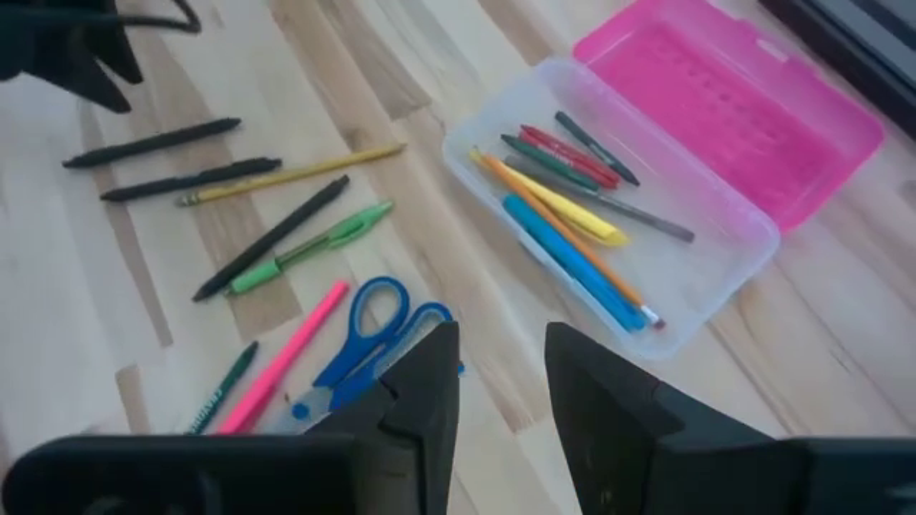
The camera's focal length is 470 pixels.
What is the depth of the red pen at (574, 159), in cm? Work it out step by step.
Real size ≈ 8.8 cm
Edge pixels: (521, 129), (617, 183)
Size in pixels = √((617 - 521)² + (183 - 129)²) = 110 px
Distance from the camera = focal length × real size / size in pixels = 470 × 8.8 / 110 = 37.6 cm
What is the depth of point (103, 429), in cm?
30.9
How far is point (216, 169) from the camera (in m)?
0.373
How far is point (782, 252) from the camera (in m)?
0.344
